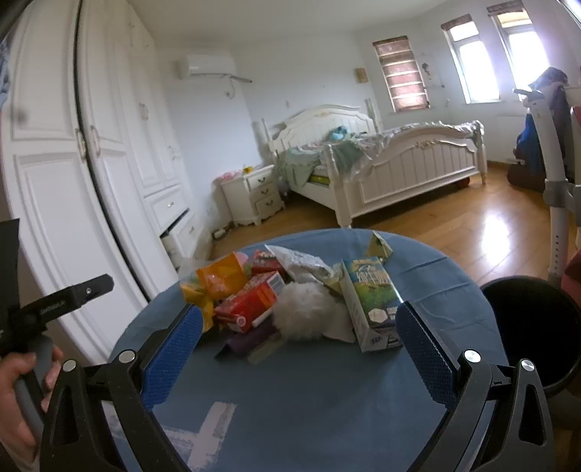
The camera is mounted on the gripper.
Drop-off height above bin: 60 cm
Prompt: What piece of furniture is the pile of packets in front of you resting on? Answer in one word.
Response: Table

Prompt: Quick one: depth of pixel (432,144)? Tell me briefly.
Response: That's 65.8 inches.

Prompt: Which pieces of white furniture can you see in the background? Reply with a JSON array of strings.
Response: ["bed", "nightstand", "wardrobe"]

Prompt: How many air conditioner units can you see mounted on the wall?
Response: Just one

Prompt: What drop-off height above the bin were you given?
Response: 60 cm

